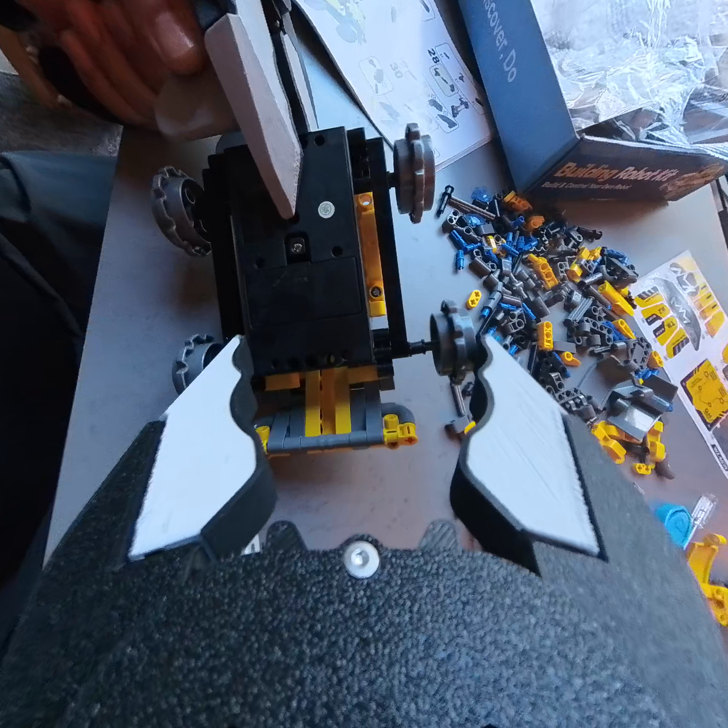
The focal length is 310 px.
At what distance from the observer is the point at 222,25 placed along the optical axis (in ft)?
0.350

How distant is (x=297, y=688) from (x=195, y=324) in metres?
0.174

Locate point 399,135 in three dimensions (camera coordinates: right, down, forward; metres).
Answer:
(0.028, -0.182, 0.243)

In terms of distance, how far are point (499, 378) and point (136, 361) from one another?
17.8cm

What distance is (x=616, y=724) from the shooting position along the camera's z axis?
0.036m

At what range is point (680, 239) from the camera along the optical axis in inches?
12.75

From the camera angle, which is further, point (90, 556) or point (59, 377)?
point (59, 377)

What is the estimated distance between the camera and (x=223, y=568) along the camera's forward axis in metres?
0.050

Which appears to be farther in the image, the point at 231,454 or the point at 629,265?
the point at 629,265

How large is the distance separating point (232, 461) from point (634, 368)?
28.5cm

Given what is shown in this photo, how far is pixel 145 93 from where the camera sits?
6.05 inches

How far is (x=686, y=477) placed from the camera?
25.8cm

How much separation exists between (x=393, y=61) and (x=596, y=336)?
27.7cm

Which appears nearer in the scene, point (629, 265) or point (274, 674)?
point (274, 674)

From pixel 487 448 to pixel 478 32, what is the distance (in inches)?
14.49

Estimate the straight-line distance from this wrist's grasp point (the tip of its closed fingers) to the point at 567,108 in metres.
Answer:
0.219

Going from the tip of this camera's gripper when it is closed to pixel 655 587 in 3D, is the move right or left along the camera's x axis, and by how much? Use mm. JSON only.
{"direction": "right", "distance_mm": 50}

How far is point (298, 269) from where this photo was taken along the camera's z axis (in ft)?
0.449

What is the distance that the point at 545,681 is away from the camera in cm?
4.0

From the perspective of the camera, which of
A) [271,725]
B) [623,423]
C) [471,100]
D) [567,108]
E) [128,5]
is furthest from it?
[471,100]

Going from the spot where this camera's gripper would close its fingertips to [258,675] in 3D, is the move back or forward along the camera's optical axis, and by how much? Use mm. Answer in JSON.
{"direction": "back", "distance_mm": 113}

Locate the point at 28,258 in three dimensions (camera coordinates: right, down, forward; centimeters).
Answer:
(-25.7, -8.0, 23.3)

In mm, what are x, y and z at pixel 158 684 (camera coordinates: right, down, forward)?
(-26, 41, 39)

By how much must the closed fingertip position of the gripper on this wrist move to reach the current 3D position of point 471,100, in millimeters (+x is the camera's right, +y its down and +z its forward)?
(96, -221, 120)

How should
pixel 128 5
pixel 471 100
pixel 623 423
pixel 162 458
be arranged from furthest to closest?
pixel 471 100
pixel 623 423
pixel 128 5
pixel 162 458

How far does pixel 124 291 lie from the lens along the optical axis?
168mm

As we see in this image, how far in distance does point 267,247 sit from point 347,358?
0.062 metres
